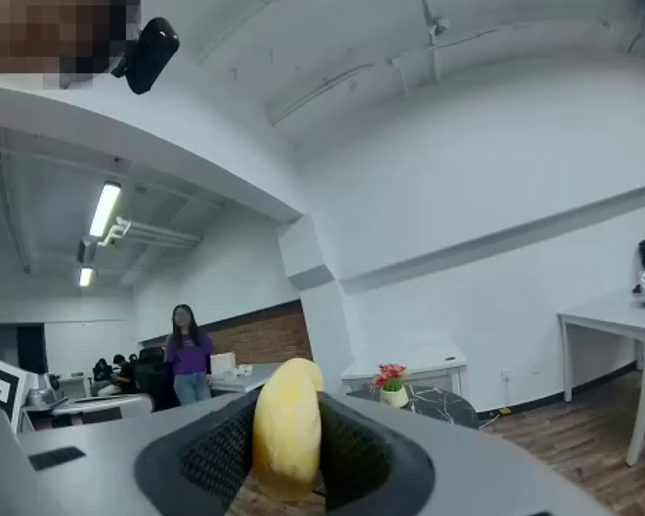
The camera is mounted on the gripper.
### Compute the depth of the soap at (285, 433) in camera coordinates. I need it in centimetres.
6 cm

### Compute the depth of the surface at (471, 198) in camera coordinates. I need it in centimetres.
148 cm

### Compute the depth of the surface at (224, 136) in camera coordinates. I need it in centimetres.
125 cm

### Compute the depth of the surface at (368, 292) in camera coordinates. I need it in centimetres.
188 cm

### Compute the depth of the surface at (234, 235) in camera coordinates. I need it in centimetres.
260 cm

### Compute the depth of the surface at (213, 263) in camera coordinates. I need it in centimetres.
273 cm

